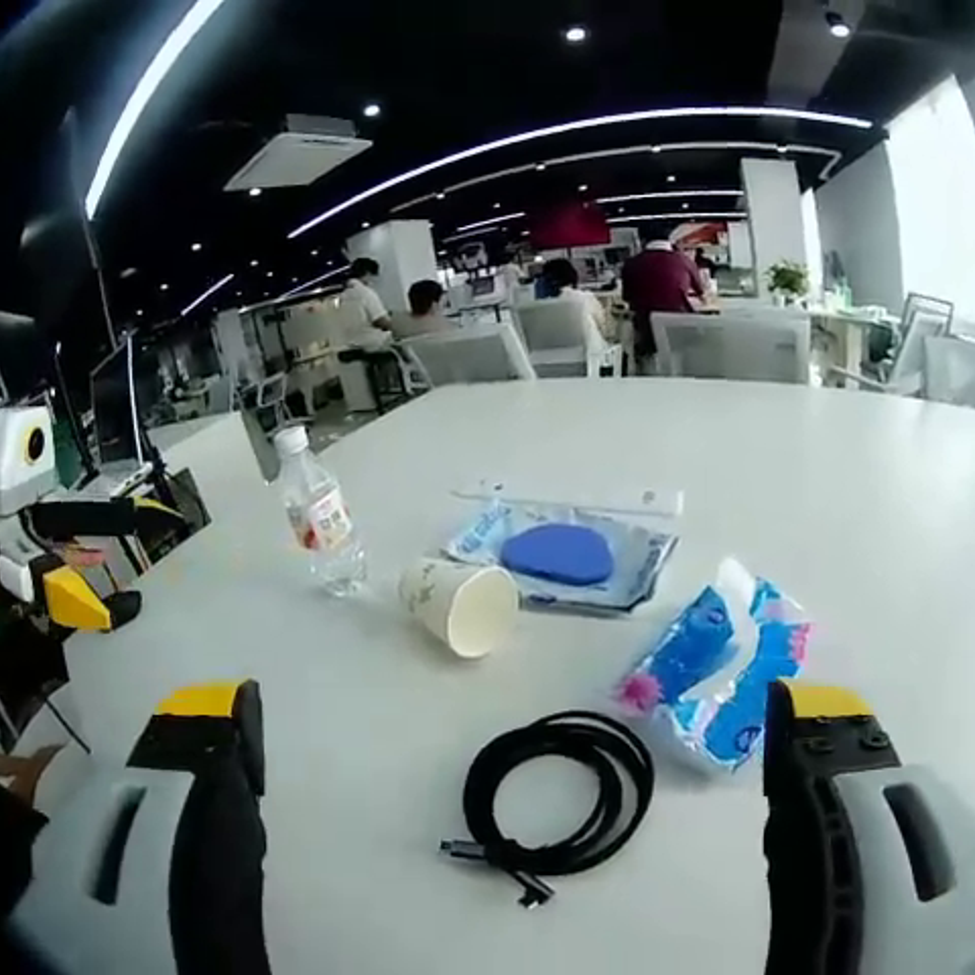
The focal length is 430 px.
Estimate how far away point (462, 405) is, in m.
1.025
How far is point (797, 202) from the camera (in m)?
3.309
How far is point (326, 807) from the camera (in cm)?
21.8
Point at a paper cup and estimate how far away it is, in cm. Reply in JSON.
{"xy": [470, 604], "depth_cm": 31.4}
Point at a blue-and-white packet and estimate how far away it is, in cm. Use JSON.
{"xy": [640, 549], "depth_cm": 38.7}
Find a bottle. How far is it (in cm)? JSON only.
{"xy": [311, 492], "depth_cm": 37.5}
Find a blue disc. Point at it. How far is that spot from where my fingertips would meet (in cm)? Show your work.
Where the fingertips would meet: pixel (541, 671), depth: about 12.8 cm
Blue disc: pixel (559, 553), depth: about 40.9 cm
Forward = object depth - fingertip depth = 40.9 - 12.8 = 28.1 cm
Right of the fingertips: about 4.0 cm
Down from the fingertips: about 0.0 cm
Straight-line distance = sqrt(forward^2 + right^2 + down^2) = sqrt(28.1^2 + 4.0^2 + 0.0^2) = 28.4 cm
